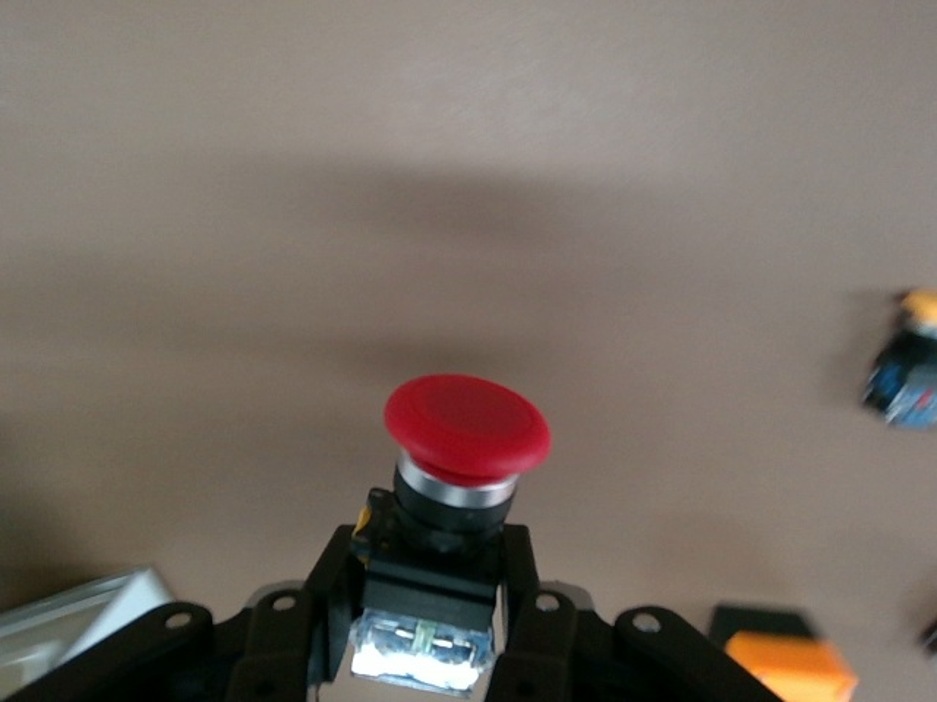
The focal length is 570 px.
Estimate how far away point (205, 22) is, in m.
0.308
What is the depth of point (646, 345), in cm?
36.5
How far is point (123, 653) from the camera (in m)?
0.100
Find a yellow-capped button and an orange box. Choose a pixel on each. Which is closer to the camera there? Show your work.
Yellow-capped button: pixel (908, 372), depth ≈ 33.6 cm
Orange box: pixel (785, 666), depth ≈ 38.6 cm
Depths: 33.6 < 38.6
Answer: yellow-capped button
